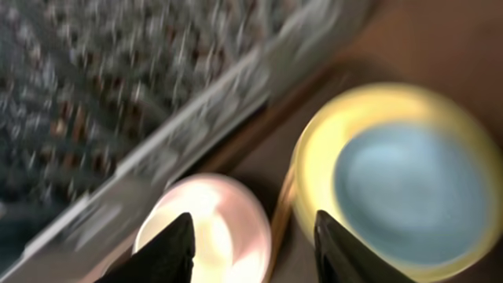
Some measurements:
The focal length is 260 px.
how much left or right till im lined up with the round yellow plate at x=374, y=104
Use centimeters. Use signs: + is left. -13.3
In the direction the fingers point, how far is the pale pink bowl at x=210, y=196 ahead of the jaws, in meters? 0.134
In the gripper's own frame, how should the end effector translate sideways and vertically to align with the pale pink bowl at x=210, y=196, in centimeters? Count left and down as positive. [+3.9, +8.3]
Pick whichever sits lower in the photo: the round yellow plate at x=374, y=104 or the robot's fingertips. the robot's fingertips
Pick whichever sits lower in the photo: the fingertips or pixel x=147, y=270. pixel x=147, y=270
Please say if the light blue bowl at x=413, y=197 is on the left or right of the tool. right
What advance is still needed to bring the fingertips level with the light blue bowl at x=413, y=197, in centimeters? 13.1
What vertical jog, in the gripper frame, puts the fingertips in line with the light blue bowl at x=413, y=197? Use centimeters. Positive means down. +8.2
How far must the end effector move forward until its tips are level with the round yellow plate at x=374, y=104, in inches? 7.6
